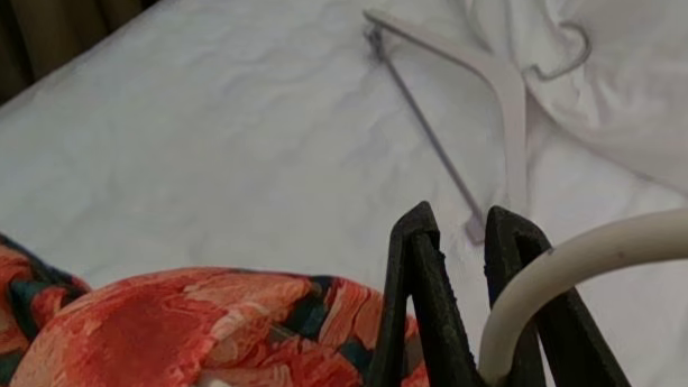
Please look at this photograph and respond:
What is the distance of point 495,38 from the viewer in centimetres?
98.1

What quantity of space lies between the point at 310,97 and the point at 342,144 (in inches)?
3.65

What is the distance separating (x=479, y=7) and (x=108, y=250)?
0.58m

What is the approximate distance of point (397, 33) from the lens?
3.373 ft

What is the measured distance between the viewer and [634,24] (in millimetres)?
842

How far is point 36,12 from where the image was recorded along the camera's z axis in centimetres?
157.9

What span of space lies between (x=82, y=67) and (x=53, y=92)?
55 mm

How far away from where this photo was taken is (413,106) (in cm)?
97.3

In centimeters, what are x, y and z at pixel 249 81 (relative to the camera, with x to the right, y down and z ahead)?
(-12.3, -14.8, 100.2)

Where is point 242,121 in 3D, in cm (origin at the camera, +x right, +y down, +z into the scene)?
(-12.6, -9.0, 95.9)

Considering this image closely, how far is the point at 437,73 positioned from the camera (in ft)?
3.30

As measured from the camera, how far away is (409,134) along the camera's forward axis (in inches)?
37.30

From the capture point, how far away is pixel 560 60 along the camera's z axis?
0.92m

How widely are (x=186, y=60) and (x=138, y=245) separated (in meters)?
0.30

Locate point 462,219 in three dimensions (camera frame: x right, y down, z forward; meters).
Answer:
(0.144, 0.031, 0.862)

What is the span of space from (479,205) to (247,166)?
0.944 ft

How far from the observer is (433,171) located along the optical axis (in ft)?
2.98

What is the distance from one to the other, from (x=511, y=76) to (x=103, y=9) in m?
1.14
